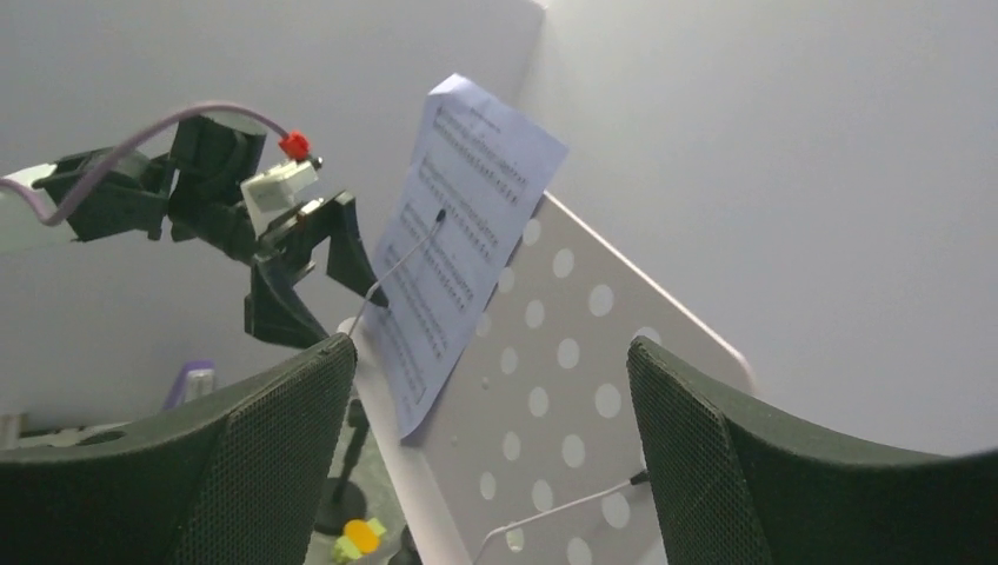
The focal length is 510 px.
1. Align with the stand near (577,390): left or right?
right
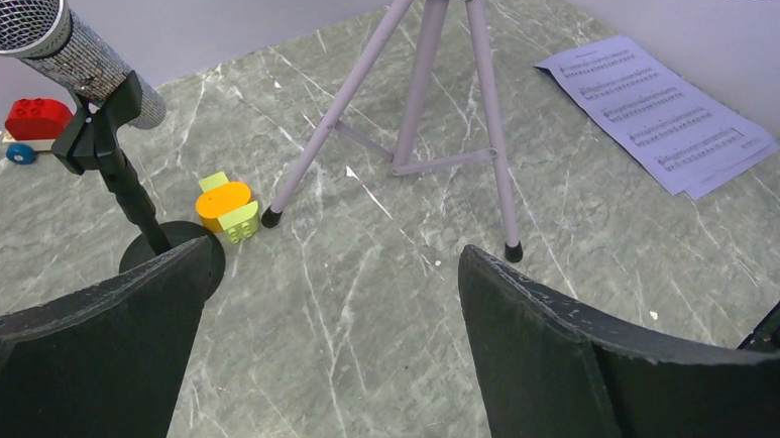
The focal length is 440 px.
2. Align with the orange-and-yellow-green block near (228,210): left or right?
left
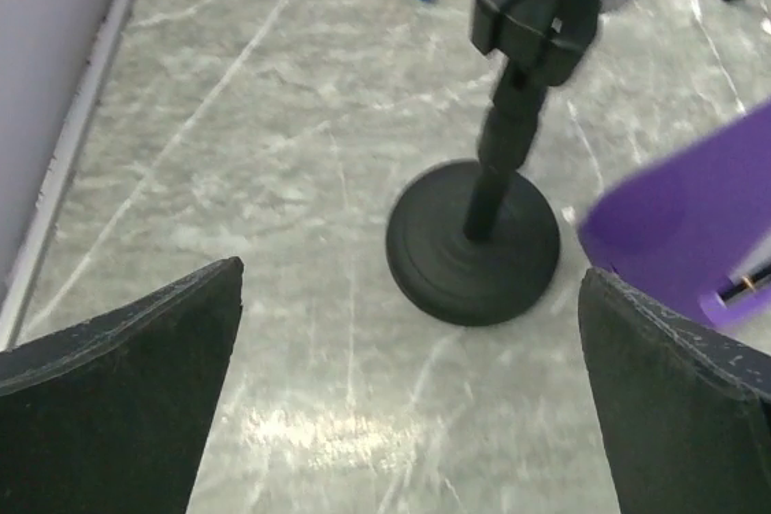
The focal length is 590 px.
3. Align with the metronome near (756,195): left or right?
right
